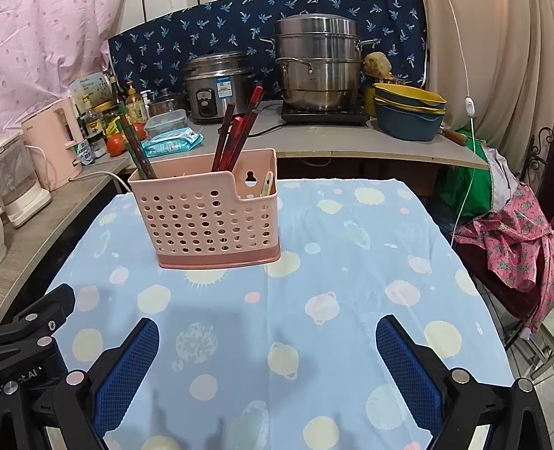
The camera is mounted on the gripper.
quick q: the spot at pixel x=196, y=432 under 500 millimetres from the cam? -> yes
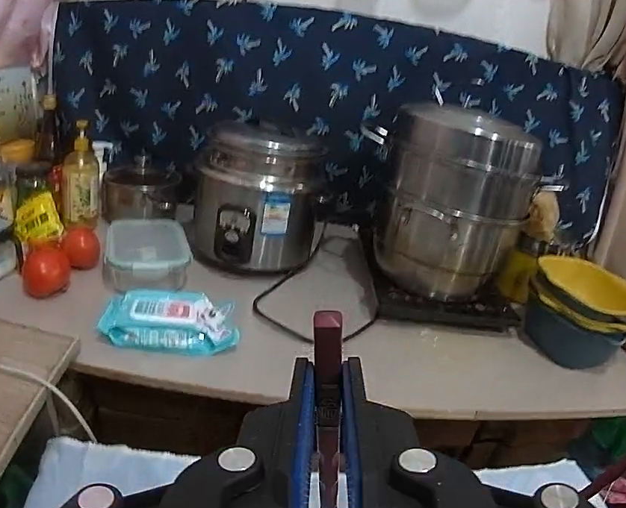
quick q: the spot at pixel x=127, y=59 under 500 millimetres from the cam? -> no
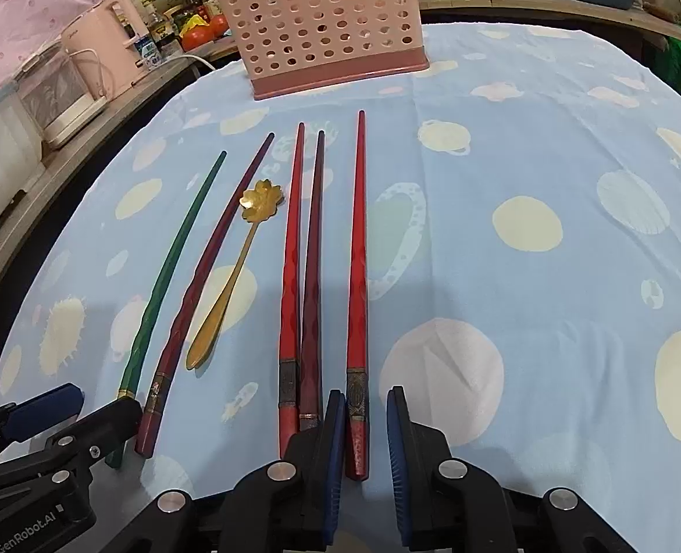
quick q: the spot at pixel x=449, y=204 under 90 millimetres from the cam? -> no
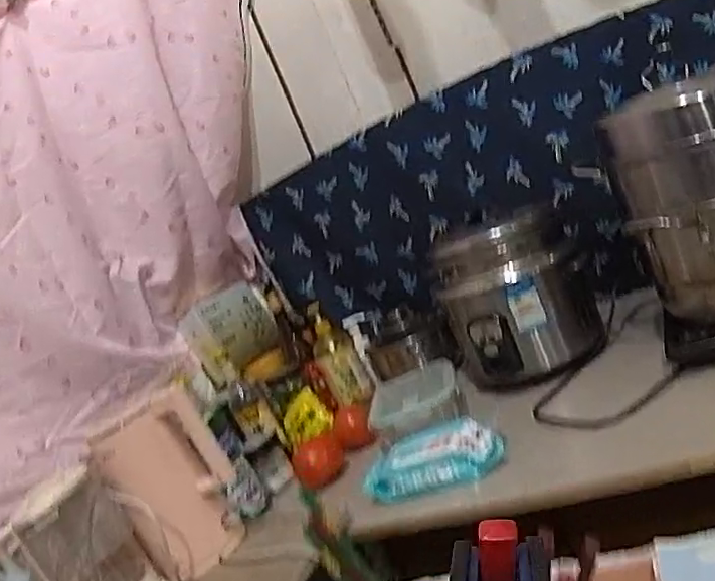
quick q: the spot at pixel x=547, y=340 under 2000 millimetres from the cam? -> yes
